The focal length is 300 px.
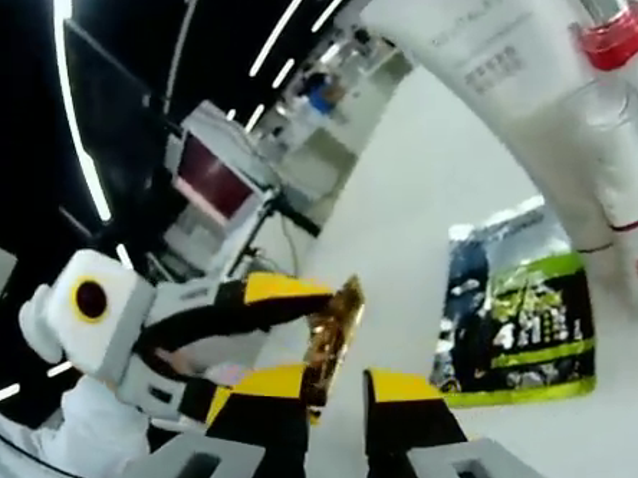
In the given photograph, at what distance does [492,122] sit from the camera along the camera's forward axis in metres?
0.097

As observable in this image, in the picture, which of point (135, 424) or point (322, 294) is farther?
point (135, 424)

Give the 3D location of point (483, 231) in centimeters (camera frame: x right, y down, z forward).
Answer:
(14.2, -0.5, 23.6)

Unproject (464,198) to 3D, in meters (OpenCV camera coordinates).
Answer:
(0.153, -0.041, 0.292)

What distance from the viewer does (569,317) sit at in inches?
4.94

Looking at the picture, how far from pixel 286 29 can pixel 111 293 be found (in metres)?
4.918

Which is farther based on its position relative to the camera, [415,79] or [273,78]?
[273,78]

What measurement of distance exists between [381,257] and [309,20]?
4.707 meters

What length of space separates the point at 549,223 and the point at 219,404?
0.236 meters

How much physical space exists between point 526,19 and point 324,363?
15.1cm

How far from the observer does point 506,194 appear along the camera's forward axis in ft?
0.776

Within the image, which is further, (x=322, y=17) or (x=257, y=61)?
(x=257, y=61)

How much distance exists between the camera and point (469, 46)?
78mm

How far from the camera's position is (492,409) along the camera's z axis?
0.138m

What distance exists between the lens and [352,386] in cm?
26.2

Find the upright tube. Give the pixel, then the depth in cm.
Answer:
(503, 69), 7.7 cm

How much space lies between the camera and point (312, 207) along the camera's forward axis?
3.861m

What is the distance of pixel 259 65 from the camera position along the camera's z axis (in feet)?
13.875

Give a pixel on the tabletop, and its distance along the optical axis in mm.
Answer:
(456, 177), 329 mm
